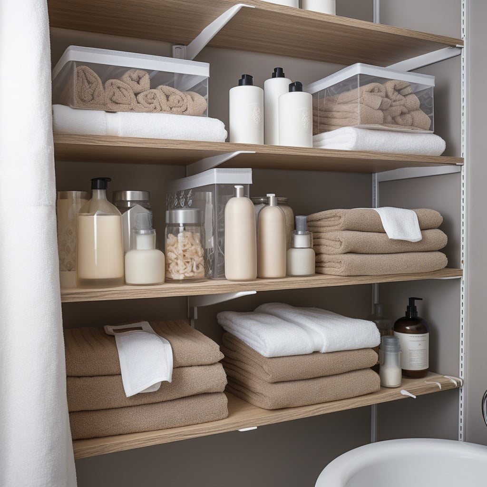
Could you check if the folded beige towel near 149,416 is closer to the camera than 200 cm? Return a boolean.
true
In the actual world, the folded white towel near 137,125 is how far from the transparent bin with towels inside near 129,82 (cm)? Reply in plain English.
Close to 8 cm.
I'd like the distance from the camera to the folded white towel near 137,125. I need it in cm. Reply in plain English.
I'd estimate 145 cm.
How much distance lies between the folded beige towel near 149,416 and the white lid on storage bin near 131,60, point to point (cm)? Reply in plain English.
They're about 65 cm apart.
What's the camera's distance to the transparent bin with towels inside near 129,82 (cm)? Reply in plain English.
The depth is 145 cm.
